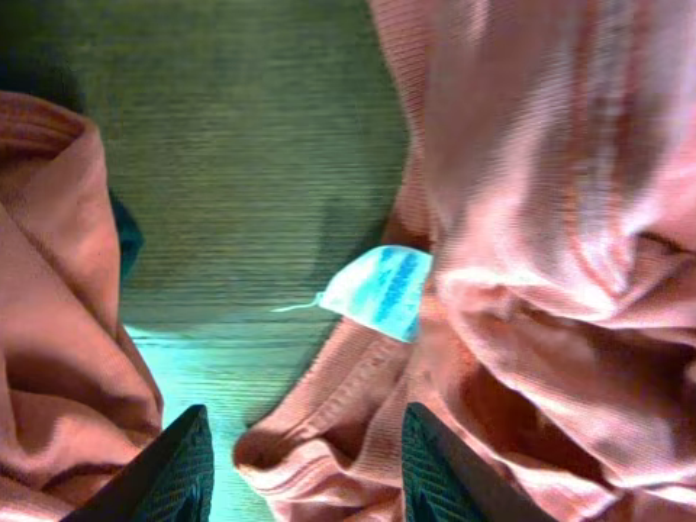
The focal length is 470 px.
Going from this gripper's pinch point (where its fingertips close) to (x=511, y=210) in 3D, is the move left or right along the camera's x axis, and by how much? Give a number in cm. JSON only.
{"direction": "right", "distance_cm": 4.2}

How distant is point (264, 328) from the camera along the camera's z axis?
0.569ft

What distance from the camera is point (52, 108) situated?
12.5cm

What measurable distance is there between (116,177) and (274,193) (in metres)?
0.052

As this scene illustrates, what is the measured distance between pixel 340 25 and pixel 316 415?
0.141 meters

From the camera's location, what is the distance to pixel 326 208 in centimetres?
15.1

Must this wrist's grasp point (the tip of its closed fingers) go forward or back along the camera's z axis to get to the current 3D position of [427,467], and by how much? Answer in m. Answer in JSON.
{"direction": "back", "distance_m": 0.018}

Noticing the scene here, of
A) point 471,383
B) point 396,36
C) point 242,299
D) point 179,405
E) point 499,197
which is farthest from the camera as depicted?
point 179,405

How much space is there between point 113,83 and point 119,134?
0.015m

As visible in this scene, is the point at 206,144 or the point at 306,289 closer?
the point at 206,144

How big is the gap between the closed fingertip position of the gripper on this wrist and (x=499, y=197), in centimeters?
6.1

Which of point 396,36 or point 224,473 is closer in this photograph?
point 396,36

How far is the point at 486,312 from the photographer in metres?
0.129

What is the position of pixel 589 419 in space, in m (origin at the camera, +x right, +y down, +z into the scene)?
(0.063, 0.042, 0.128)

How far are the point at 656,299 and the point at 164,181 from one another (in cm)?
14.1

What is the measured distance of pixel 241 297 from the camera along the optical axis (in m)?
0.167

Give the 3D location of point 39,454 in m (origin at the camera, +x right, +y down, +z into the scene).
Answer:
(-0.069, 0.044, 0.100)

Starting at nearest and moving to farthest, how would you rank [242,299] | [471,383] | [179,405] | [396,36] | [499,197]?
[499,197], [396,36], [471,383], [242,299], [179,405]

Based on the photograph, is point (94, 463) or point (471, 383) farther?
point (471, 383)

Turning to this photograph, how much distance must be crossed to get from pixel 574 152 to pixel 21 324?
123 mm

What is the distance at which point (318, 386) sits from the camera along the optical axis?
18.4 cm

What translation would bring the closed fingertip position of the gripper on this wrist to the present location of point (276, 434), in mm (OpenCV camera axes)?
(-22, 38, 100)

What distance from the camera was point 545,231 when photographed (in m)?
0.099

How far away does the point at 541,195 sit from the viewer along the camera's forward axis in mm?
96

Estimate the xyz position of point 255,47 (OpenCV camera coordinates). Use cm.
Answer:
(-2.6, -5.9, 12.8)

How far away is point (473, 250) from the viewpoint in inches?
4.23

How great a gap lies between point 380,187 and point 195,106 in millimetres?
61
